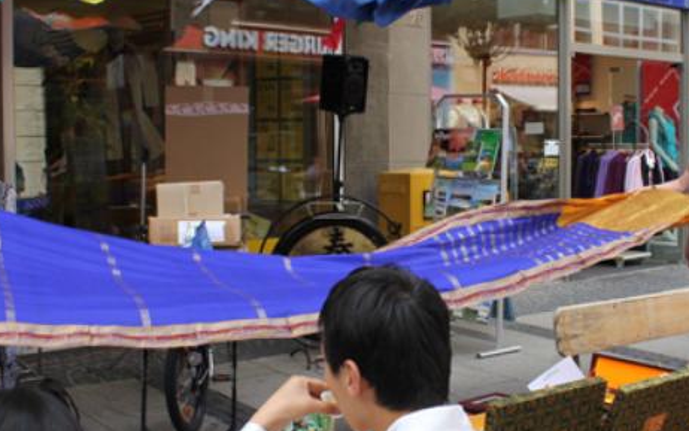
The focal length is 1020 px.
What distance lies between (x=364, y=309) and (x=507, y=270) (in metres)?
3.16

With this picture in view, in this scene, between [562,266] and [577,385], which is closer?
[577,385]

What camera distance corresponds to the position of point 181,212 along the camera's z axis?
756 centimetres

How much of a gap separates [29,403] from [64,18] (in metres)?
7.50

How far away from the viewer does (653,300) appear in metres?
5.42

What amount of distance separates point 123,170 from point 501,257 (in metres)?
4.65

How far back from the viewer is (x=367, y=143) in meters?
9.90

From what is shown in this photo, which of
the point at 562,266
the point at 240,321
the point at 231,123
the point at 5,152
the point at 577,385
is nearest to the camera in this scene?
the point at 577,385

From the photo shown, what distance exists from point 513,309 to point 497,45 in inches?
134

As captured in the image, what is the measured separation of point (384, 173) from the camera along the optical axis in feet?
32.3

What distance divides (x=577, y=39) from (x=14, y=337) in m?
9.66

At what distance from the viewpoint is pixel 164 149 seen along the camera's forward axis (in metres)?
8.96

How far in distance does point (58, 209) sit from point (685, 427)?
6.08 metres

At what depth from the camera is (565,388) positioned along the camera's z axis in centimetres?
308

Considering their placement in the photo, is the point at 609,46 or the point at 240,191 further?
the point at 609,46

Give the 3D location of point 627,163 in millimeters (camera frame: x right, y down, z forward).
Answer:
(3350, -619, 12111)

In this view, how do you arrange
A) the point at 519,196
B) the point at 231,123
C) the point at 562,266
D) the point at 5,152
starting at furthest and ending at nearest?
the point at 519,196
the point at 231,123
the point at 5,152
the point at 562,266

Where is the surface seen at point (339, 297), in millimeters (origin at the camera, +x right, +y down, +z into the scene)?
(-9, 146, 1822)

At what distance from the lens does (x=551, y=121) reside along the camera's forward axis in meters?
11.9

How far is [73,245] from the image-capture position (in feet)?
13.6

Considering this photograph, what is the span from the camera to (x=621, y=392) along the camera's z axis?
321 centimetres

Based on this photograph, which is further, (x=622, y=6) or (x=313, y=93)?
(x=622, y=6)

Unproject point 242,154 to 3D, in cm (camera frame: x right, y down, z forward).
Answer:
(-93, -56, 935)
